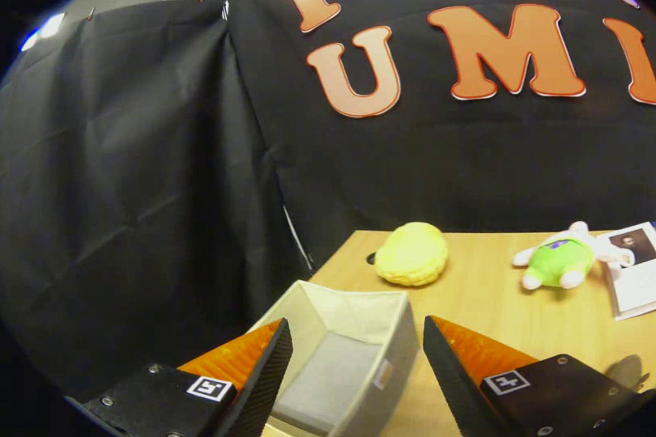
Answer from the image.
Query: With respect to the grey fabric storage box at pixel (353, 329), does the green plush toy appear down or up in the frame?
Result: Up.
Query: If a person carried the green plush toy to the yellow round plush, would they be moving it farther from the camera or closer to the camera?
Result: Farther.
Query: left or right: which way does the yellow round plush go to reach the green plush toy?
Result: Right.
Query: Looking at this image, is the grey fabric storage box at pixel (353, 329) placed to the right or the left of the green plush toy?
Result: Left.
